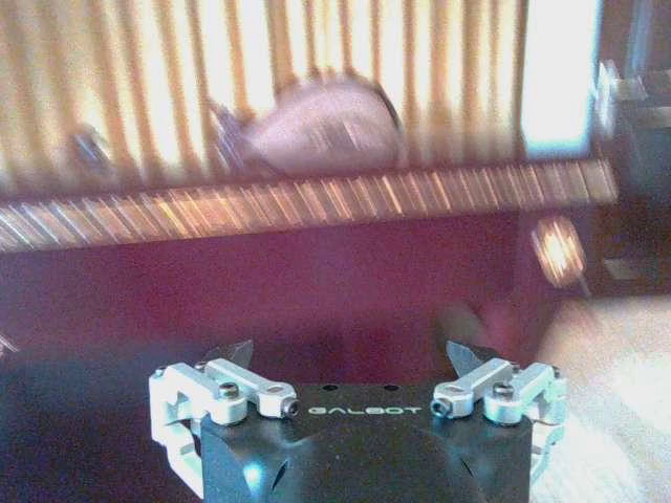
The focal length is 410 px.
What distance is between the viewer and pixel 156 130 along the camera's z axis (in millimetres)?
2040

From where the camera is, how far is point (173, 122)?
202.7 cm

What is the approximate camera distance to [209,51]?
1.933m

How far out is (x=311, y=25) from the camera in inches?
76.50

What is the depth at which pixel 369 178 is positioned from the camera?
1.553ft

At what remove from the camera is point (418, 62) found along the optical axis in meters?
2.046
